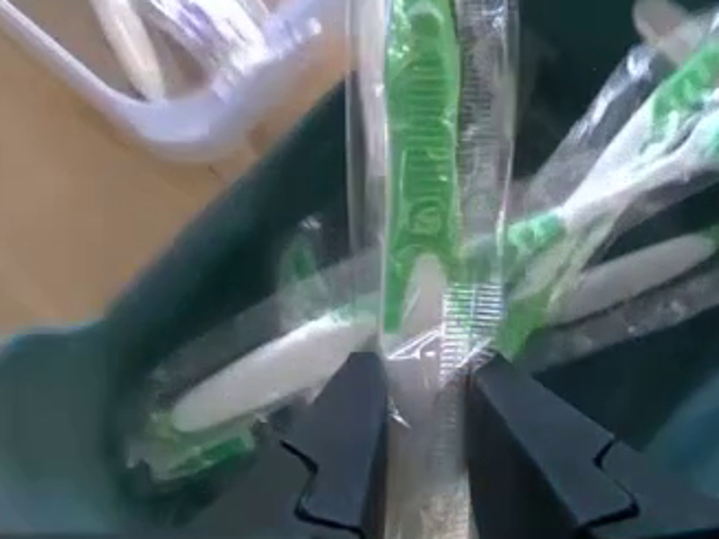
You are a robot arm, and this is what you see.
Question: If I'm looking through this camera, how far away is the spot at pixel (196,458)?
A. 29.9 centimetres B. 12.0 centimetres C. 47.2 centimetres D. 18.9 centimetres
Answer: D

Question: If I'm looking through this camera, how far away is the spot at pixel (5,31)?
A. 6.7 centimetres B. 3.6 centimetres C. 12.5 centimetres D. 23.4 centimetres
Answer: D

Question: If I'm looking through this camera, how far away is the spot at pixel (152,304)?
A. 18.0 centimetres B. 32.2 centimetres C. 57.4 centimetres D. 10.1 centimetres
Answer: A

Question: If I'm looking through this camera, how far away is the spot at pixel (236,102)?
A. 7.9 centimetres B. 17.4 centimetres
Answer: B

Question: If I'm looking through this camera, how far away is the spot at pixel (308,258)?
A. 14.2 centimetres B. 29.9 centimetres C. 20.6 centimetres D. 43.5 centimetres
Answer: C

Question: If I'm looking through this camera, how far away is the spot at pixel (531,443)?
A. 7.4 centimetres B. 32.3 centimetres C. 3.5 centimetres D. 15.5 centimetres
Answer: A

